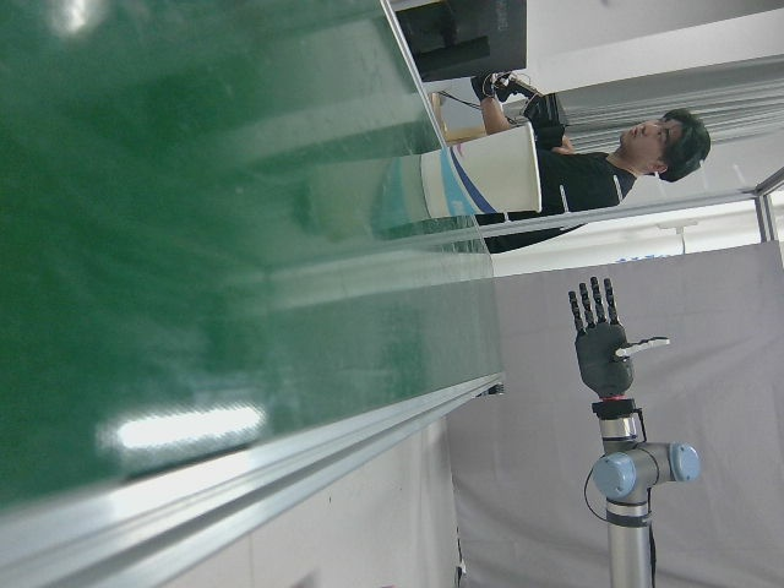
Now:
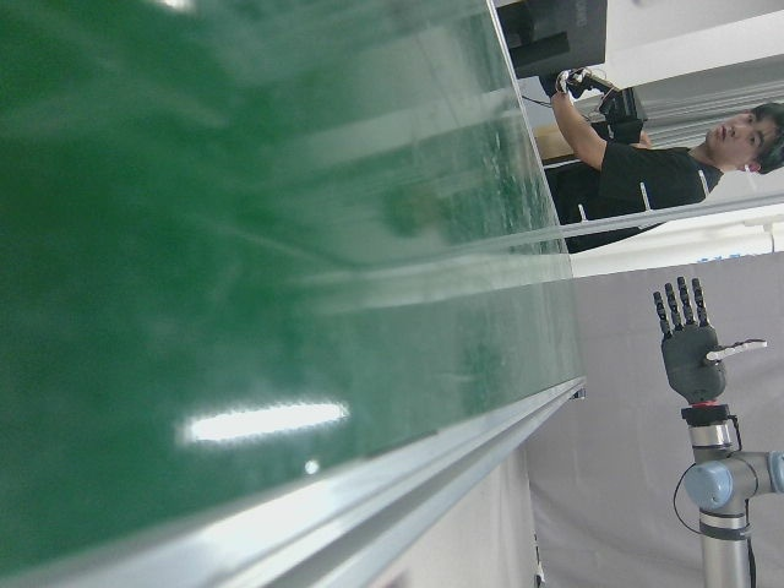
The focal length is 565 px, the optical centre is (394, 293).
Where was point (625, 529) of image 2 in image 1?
[541, 519]
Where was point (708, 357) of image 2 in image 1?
[617, 353]
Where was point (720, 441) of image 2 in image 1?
[627, 433]
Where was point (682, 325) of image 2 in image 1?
[595, 323]
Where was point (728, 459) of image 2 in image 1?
[632, 451]
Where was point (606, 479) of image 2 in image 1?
[525, 471]
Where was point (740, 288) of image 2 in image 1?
[649, 288]
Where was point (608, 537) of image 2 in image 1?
[525, 527]
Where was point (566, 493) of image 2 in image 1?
[487, 486]
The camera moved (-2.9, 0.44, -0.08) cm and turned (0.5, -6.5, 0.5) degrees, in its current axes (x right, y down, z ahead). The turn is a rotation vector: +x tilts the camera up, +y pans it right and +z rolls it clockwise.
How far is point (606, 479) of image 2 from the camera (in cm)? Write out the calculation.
In image 1: (525, 471)
Lens distortion: small
With the camera's turn undone = (525, 471) rotated by (-0.5, 6.5, -0.5) degrees = (597, 481)
Shift in x = 597 − 606 = -9 px, too small to triangulate
Depth ≈ 154.8 cm
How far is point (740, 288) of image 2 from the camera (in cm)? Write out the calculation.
In image 1: (649, 288)
Lens distortion: small
With the camera's turn undone = (649, 288) rotated by (-0.5, 6.5, -0.5) degrees = (731, 290)
Shift in x = 731 − 740 = -9 px, too small to triangulate
Depth ≈ 147.0 cm
